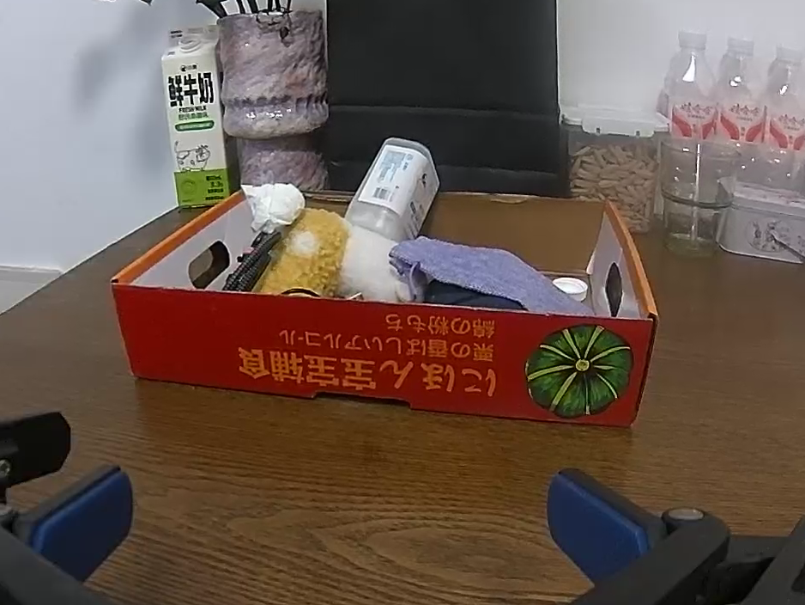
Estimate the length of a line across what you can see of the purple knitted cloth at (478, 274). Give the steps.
Actual span ≈ 12.1 cm
Opposite edges: (390, 259), (555, 287)
Span in pixels = √((555 - 390)² + (287 - 259)²) = 167 px
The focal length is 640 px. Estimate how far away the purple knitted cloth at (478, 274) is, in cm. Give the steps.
Depth = focal length · actual span / span in pixels = 640 · 12.1 / 167 = 46.4 cm
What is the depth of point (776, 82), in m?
0.58
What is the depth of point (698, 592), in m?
0.07
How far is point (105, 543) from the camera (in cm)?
11.6
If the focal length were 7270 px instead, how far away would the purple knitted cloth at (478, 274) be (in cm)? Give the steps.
Depth = focal length · actual span / span in pixels = 7270 · 12.1 / 167 = 526.7 cm
